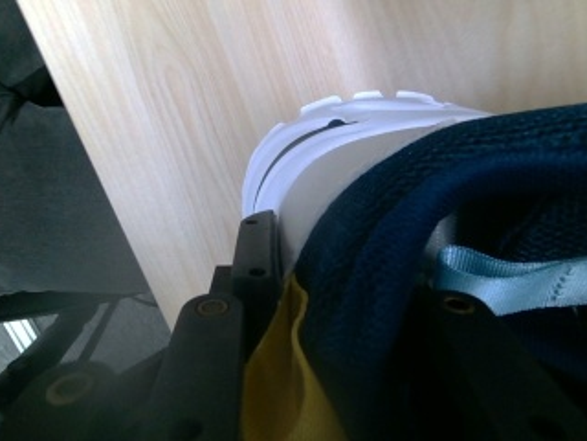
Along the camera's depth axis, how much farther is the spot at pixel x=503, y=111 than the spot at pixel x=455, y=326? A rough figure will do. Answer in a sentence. I'd say 16 cm.
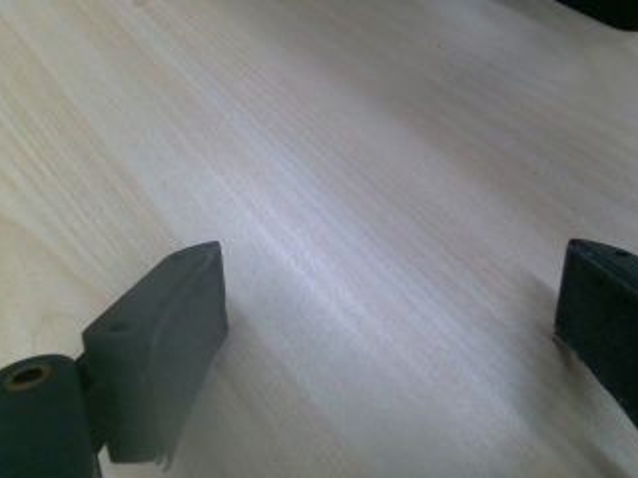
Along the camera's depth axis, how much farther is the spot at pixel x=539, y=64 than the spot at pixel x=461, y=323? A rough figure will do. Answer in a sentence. I'd say 4 cm.
